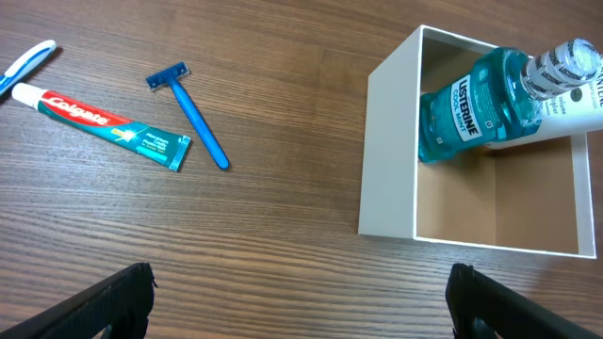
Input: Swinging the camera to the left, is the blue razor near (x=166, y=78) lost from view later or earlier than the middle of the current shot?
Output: later
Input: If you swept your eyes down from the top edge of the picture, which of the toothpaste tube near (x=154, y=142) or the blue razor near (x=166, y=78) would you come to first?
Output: the blue razor
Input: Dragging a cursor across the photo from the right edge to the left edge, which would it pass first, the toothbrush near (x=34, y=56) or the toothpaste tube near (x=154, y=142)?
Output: the toothpaste tube
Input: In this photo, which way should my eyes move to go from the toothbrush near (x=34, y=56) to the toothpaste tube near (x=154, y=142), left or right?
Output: right
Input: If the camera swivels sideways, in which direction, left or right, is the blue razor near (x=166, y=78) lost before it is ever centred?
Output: right
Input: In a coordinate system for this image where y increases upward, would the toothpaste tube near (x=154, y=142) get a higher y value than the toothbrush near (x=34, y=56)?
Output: no
